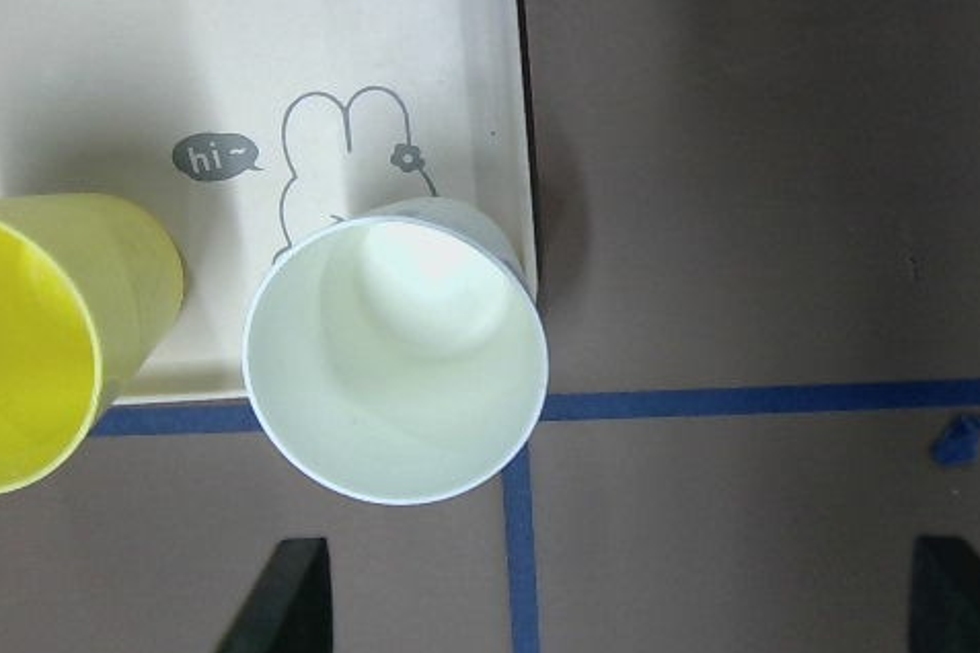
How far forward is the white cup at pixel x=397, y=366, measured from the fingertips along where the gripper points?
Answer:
6.0 inches
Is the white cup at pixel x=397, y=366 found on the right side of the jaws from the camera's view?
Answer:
no
